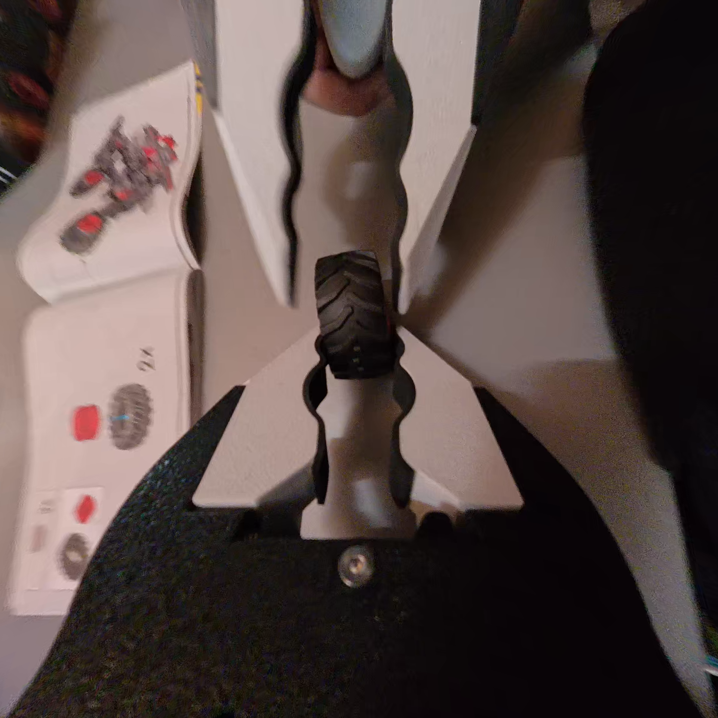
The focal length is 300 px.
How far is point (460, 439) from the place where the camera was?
7.8 centimetres

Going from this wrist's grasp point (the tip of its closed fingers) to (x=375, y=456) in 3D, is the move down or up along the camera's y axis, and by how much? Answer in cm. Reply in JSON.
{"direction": "down", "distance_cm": 6.2}

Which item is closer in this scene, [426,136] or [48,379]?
[426,136]

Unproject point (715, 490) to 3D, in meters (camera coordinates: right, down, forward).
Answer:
(0.131, 0.048, 0.110)

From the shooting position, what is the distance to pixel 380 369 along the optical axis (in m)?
0.122

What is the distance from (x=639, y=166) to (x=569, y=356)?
0.276 feet

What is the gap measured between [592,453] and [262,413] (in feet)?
0.445

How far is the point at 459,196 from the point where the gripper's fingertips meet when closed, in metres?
0.096

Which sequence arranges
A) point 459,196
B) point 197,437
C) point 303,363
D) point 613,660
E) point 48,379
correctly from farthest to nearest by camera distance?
point 48,379 > point 459,196 > point 303,363 > point 197,437 > point 613,660

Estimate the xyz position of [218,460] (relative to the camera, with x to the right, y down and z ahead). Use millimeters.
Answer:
(-33, 24, 72)

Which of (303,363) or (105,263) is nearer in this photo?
(303,363)

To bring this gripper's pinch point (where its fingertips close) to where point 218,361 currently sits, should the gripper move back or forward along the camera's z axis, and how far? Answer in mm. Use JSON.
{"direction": "forward", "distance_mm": 30}

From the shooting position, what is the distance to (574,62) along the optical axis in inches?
6.65

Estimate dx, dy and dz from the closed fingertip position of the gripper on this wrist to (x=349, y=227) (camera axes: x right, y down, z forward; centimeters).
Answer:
(-0.6, -6.4, 2.8)

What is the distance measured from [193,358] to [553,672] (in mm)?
196

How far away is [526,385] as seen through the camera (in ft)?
0.459

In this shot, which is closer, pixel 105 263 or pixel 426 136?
pixel 426 136

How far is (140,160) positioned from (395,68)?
0.239m

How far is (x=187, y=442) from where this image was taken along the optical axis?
0.076 m

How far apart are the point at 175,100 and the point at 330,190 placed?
0.173 meters

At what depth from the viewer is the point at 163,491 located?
65 mm

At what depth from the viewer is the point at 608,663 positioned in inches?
1.59

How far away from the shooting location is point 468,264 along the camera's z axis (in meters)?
0.159

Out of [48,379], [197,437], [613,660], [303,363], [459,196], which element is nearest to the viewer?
[613,660]

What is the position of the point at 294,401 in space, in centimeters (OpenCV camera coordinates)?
(-1.9, 1.3, 8.9)

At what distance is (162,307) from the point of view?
0.187m

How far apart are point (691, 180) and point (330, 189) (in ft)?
0.543
